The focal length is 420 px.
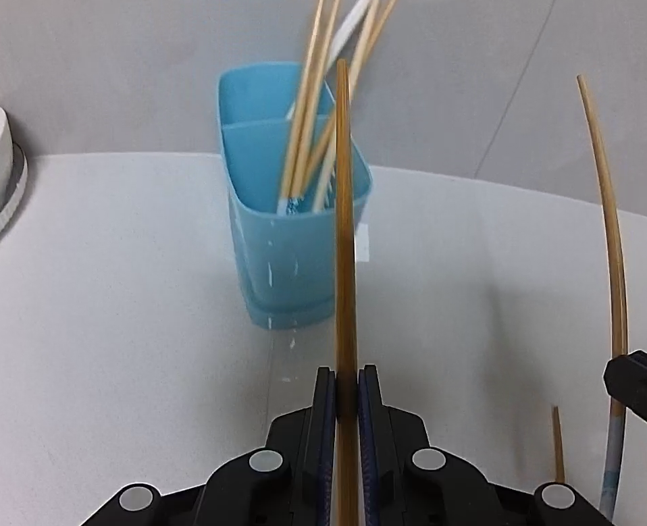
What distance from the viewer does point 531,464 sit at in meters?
0.279

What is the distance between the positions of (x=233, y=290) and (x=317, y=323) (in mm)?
76

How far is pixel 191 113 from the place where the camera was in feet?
1.320

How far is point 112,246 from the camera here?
13.97 inches

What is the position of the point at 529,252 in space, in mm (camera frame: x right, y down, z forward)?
(219, -13, 405)

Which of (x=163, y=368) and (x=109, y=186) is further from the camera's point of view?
(x=109, y=186)

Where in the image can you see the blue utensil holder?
[290, 240]

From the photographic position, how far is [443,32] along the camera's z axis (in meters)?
0.330

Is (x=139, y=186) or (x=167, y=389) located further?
(x=139, y=186)

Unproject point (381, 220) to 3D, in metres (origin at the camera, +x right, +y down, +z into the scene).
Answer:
(0.056, -0.042, 0.404)

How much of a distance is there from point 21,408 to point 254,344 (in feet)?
0.688

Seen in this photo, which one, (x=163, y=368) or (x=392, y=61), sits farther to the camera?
(x=392, y=61)

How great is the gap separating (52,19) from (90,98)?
0.106 metres

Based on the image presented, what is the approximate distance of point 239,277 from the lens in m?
0.330

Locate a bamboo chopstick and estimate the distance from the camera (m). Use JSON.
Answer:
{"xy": [344, 219], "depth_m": 0.151}

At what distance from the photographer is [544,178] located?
0.477 metres

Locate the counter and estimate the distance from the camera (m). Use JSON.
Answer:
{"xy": [78, 381], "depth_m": 0.280}

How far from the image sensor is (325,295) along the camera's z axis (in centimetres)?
30.8

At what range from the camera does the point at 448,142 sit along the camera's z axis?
17.47 inches

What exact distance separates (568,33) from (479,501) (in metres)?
0.421
